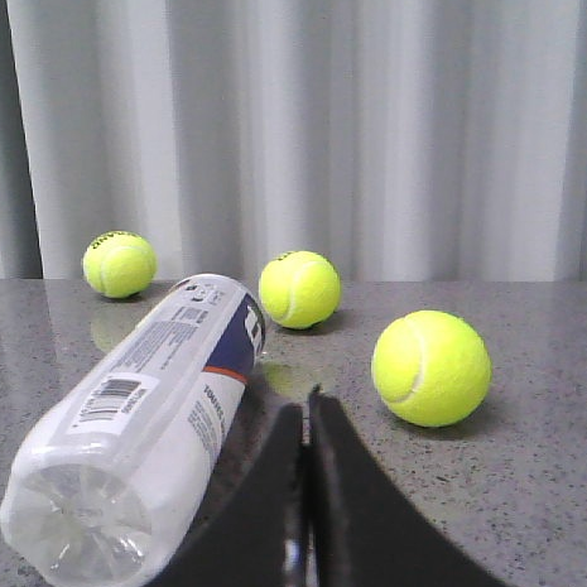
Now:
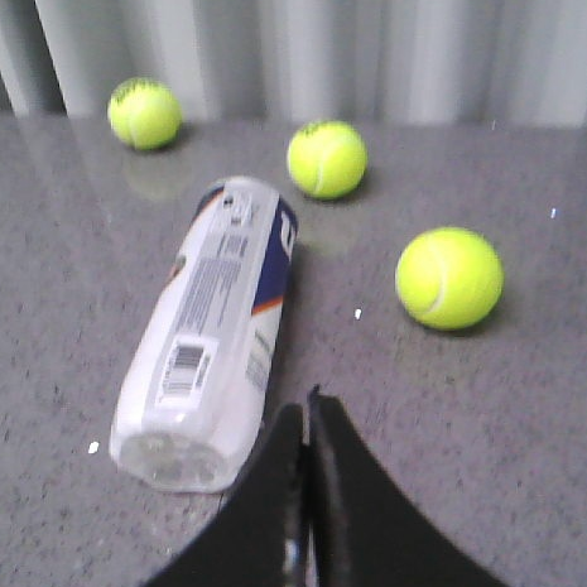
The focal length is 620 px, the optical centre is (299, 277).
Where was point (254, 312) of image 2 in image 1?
[206, 369]
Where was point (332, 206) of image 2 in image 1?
[304, 335]
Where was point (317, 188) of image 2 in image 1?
[288, 314]
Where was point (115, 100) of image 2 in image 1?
[91, 248]
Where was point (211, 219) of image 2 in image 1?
[171, 299]
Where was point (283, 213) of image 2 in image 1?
[250, 306]
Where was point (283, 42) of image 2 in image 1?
[259, 208]
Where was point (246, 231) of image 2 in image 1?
[207, 307]
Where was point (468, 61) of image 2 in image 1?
[436, 223]
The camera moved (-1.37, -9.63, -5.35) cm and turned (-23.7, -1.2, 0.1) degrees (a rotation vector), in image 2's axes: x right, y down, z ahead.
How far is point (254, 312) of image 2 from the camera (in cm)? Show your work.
In image 1: (206, 369)
Lens distortion: small
Corrected for the turn = (206, 369) rotated by (23.7, 1.2, -0.1) degrees = (217, 108)
Parallax in y = 108 - 312 = -204 px
Pixels from centre = 108 - 277 = -169 px
Depth = (focal length * move down - pixels from centre * move ahead) / parallax = (620 * (-9.63) - (-169) * (-5.35)) / (-204) = (-5970.6 - 904.15) / (-204) = -6874.75 / (-204) = 33.7 cm
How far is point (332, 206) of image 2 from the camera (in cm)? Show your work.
In image 1: (304, 335)
Lens distortion: small
Corrected for the turn = (304, 335) rotated by (23.7, 1.2, -0.1) degrees = (318, 71)
Parallax in y = 71 - 206 = -135 px
Pixels from centre = 71 - 277 = -206 px
Depth = (focal length * move down - pixels from centre * move ahead) / parallax = (620 * (-9.63) - (-206) * (-5.35)) / (-135) = (-5970.6 - 1102.1) / (-135) = -7072.7 / (-135) = 52.4 cm
